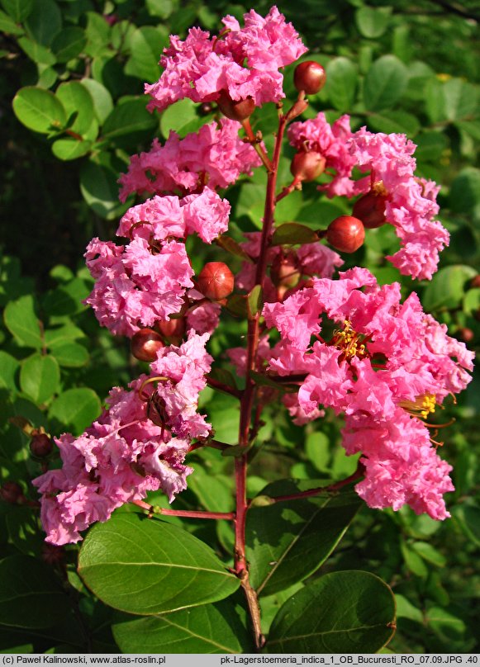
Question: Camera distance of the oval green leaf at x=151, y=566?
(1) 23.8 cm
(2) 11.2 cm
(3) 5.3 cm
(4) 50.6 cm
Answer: (1)

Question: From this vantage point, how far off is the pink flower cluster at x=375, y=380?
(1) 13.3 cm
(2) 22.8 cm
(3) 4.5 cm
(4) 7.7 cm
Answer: (2)

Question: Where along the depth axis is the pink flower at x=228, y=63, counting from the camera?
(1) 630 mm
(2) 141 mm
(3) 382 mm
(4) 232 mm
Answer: (4)

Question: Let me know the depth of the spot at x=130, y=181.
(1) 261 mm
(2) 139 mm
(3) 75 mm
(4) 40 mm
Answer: (1)

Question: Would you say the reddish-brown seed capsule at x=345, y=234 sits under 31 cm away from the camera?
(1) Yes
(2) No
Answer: (1)

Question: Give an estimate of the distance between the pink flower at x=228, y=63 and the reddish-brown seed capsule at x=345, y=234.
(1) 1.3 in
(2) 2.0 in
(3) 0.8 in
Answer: (2)

